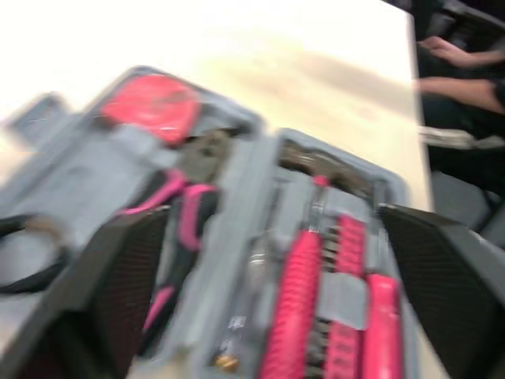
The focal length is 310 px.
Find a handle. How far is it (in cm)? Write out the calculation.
Location: (286, 349)
Endpoints: (276, 303), (313, 310)
Span in the image = √((313 - 276)² + (310 - 303)²) = 38 px
Real span ≈ 2.0 cm
Distance = focal length · real span / span in the image = 310 · 2.0 / 38 = 16.3 cm
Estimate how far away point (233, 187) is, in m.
0.207
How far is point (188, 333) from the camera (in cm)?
14.8
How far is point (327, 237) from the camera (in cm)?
19.6
